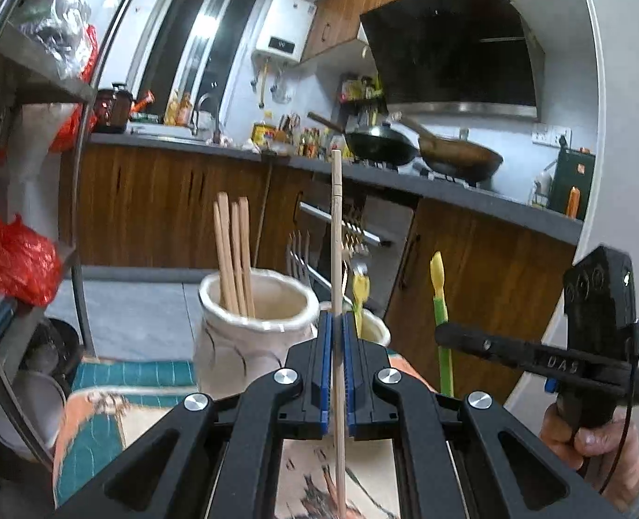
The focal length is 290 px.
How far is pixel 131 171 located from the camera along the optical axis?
116.6 centimetres

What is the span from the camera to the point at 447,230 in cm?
60.7

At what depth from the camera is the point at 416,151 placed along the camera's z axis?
1161 mm

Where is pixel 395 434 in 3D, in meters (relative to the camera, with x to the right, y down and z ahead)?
(0.020, 0.048, 0.065)

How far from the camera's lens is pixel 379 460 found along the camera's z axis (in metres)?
0.228

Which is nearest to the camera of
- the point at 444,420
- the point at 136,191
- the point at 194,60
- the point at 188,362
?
the point at 444,420

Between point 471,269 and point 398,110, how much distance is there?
3.971 feet

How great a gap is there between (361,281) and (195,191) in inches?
53.45

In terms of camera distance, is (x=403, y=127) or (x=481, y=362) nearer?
(x=481, y=362)

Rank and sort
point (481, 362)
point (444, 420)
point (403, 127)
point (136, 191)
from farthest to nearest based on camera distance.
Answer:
point (403, 127) > point (136, 191) > point (481, 362) > point (444, 420)

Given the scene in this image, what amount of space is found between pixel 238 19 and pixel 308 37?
2.030ft

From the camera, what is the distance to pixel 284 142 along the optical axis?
185.3 centimetres

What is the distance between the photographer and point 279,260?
4.617 ft

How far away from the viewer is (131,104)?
46.65 inches

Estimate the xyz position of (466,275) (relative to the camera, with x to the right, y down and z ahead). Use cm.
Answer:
(31.6, 3.6, 56.1)

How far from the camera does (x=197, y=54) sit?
1585mm

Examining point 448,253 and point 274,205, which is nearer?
point 448,253

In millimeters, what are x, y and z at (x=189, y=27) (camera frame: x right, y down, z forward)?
(-1005, -1719, 1449)

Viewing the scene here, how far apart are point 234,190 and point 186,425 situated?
154.9 cm

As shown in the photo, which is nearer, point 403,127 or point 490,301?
point 490,301

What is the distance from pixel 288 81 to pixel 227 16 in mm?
806

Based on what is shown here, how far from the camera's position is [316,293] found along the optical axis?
110.0 centimetres

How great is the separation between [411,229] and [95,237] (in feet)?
4.926
